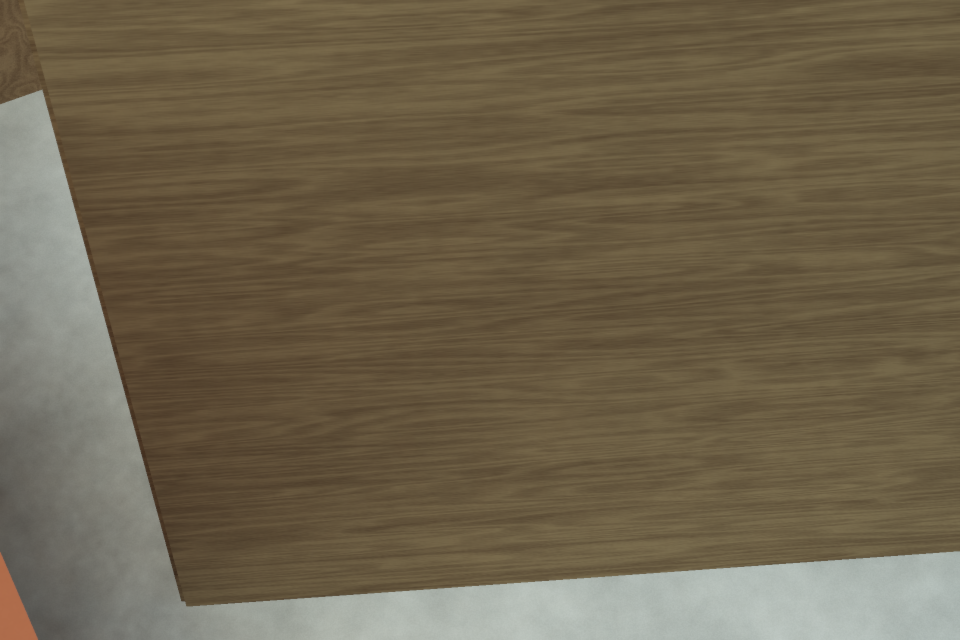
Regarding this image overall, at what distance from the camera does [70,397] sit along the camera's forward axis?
40.83 inches

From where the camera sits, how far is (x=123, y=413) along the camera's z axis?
3.378 feet

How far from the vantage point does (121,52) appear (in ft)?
2.07

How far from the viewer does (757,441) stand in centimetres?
86.6

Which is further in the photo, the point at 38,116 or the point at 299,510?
the point at 38,116

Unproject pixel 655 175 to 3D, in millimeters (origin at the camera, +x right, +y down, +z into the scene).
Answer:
(73, -60, 706)

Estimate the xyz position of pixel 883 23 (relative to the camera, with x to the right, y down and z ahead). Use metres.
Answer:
(0.154, -0.113, 0.651)

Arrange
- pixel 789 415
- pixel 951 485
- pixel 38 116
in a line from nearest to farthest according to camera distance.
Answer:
pixel 789 415, pixel 951 485, pixel 38 116

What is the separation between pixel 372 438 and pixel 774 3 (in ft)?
1.02

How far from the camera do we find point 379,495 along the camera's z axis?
876mm

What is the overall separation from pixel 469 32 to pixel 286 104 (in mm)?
77

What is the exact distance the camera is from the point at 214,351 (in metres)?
0.77

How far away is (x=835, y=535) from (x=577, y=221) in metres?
0.31

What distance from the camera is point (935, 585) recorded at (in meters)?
0.96

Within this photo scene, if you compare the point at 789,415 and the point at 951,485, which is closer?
the point at 789,415

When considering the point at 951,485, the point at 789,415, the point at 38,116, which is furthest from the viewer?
the point at 38,116

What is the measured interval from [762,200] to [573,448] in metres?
0.19

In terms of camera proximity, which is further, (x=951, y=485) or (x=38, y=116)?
(x=38, y=116)

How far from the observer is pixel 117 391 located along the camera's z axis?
104.0 centimetres

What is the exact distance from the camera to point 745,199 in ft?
2.37

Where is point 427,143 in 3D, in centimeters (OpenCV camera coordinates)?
(-2.1, -7.0, 68.1)

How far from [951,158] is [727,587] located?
33.0 centimetres

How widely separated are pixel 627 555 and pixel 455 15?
406mm
